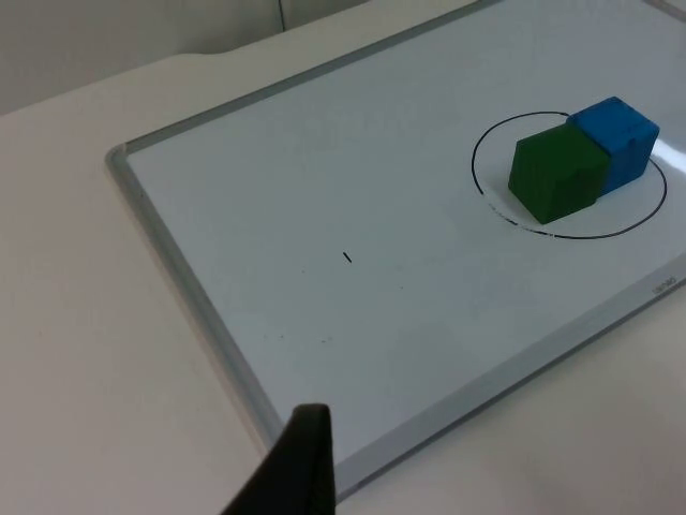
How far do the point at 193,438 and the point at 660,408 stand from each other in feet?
0.96

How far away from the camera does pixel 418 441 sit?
16.00 inches

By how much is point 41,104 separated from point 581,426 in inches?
23.22

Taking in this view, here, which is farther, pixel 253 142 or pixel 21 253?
pixel 253 142

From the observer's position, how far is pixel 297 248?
51.7cm

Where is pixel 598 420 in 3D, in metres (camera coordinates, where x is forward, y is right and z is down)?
(0.409, 0.155, 0.093)

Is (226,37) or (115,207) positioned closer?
(115,207)

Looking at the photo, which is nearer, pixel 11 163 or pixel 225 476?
pixel 225 476

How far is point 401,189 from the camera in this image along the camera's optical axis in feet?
1.81

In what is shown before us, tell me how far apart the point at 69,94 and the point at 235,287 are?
0.33 m

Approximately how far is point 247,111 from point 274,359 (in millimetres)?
289

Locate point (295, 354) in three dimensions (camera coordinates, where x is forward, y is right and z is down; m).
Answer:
(0.453, -0.035, 0.059)

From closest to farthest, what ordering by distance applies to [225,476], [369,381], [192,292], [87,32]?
[225,476] < [369,381] < [192,292] < [87,32]

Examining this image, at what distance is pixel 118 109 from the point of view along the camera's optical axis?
65.8 cm

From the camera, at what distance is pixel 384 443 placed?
40.6 centimetres

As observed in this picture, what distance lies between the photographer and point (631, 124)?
505 millimetres

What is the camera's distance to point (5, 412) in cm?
44.1

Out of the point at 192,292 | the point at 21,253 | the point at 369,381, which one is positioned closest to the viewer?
the point at 369,381

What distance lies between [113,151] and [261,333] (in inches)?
10.36

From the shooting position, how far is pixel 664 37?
2.192 ft

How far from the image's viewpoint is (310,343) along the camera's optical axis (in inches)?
18.03

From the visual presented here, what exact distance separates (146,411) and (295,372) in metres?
0.10

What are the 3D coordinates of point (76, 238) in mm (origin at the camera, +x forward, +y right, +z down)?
(543, -222, -25)
